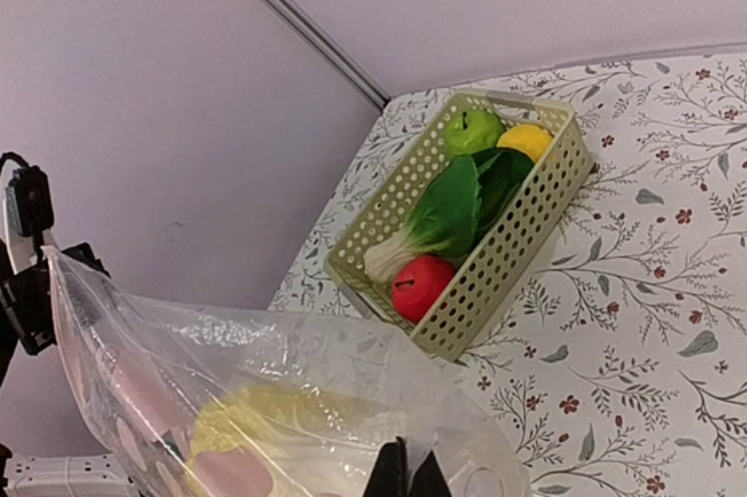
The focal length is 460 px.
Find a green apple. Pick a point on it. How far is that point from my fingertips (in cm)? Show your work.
Where the fingertips would meet: at (406, 459), depth ≈ 9.3 cm
Green apple: at (473, 131), depth ≈ 53.3 cm
Ahead = object depth - fingertip depth = 53.3 - 9.3 = 44.0 cm
Right of the fingertips ≈ 8.6 cm
Down from the fingertips ≈ -16.5 cm
Straight-line distance = sqrt(ahead^2 + right^2 + down^2) = sqrt(44.0^2 + 8.6^2 + (-16.5)^2) = 47.8 cm
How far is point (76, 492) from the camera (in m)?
0.406
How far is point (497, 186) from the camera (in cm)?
42.0
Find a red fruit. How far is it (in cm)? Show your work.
Position in the image: (420, 282)
Edges: (398, 311), (438, 258)
Apparent size = sqrt((438 - 398)^2 + (311 - 258)^2) = 66 px
Real size ≈ 6.8 cm
Distance = focal length * real size / apparent size = 460 * 6.8 / 66 = 47.4 cm
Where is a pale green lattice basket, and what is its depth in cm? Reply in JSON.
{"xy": [471, 305], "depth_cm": 43.6}
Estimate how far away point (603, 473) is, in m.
0.297
